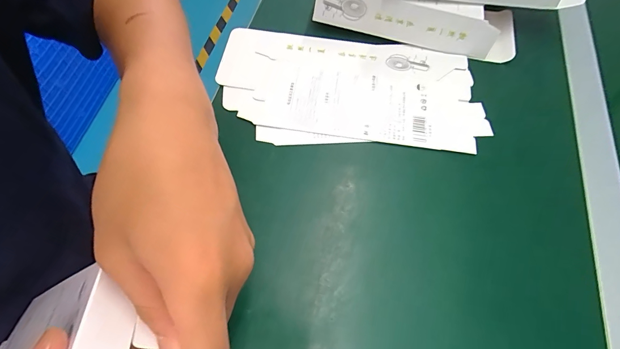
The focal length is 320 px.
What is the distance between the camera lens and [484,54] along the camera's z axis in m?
0.40

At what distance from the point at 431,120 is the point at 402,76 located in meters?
0.07

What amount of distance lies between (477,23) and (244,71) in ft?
0.91

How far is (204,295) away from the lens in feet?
0.44

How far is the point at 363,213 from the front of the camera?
30.7 cm

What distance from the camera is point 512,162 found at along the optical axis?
0.34 meters

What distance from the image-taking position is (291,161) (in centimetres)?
32.8

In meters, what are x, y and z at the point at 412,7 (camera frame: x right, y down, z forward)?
(0.117, -0.192, 0.373)

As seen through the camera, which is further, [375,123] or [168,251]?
[375,123]

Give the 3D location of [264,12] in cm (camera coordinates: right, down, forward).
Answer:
(-6.6, -23.4, 46.9)

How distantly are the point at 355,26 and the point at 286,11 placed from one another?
101mm

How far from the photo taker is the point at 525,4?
392 mm

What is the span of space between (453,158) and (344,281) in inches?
6.78

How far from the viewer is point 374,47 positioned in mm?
400

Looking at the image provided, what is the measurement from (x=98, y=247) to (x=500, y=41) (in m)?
0.45

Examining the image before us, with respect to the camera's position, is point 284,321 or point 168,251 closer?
point 168,251

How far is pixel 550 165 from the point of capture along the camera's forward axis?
34.3 cm

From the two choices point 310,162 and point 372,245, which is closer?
point 372,245

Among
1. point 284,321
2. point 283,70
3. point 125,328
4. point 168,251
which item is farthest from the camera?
point 283,70

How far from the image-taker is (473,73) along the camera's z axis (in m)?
0.39

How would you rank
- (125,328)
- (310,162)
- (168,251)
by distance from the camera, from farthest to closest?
(310,162) > (125,328) > (168,251)

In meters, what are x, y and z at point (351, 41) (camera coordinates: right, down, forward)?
(0.052, -0.165, 0.402)

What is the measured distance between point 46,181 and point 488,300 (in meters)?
0.40
